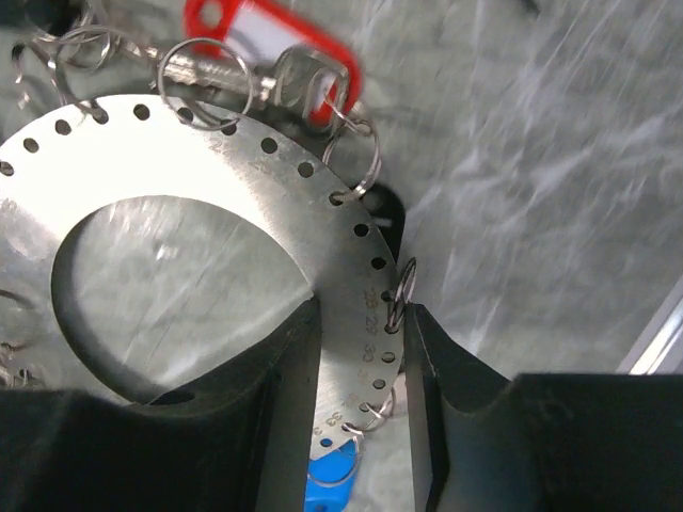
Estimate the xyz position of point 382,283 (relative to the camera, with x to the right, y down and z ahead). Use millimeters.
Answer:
(13, 9, 149)

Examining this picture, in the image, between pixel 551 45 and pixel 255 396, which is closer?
pixel 255 396

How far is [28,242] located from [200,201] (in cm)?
5.6

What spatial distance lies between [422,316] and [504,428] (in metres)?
0.088

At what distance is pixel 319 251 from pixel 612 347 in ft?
0.376

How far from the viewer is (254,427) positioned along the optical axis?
65 mm

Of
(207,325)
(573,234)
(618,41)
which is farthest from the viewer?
(207,325)

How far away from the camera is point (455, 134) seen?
133mm

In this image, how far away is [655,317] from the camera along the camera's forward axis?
0.158 m

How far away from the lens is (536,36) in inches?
4.73

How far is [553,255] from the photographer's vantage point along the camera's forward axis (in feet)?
0.485

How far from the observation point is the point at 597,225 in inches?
5.62

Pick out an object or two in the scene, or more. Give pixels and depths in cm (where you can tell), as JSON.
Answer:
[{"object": "keyring", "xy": [178, 160]}, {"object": "red-headed key", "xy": [264, 43], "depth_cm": 12.5}]

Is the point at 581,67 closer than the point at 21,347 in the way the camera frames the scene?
Yes

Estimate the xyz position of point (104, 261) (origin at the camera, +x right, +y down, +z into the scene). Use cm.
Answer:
(-7.6, 0.2, 15.6)

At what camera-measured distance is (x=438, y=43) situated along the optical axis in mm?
122

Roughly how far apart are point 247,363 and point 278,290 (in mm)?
63

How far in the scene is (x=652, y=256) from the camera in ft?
0.483
